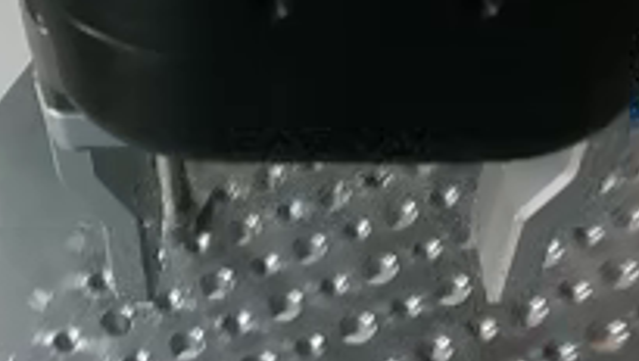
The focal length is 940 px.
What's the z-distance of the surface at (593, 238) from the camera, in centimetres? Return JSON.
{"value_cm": 26.7}
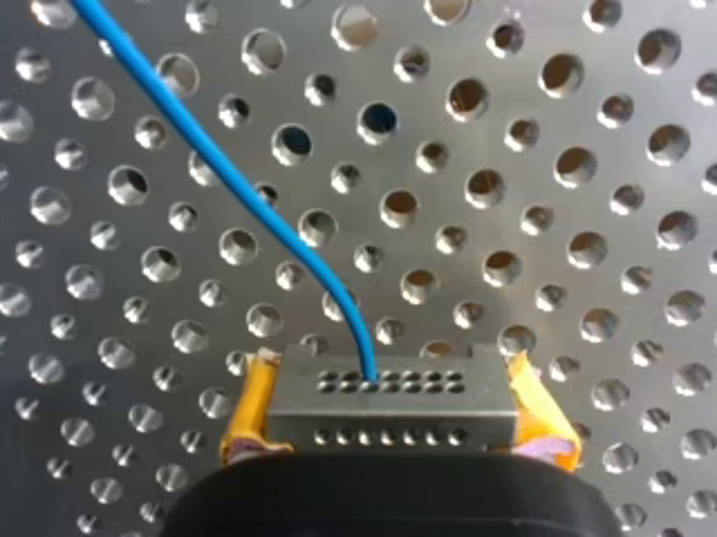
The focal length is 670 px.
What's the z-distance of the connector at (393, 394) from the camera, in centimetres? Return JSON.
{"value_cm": 11.1}
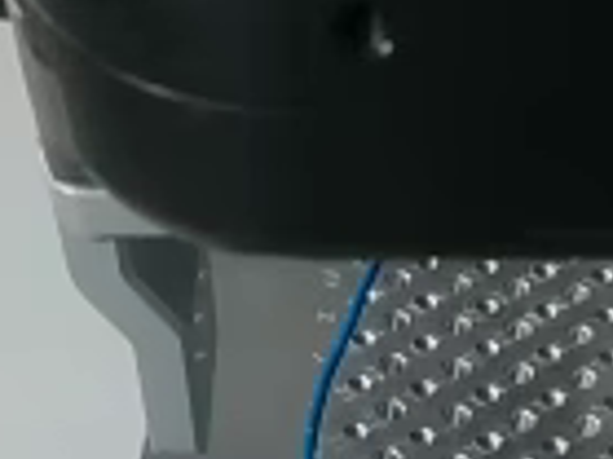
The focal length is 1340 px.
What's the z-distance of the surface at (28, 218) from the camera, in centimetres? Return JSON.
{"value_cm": 50.6}
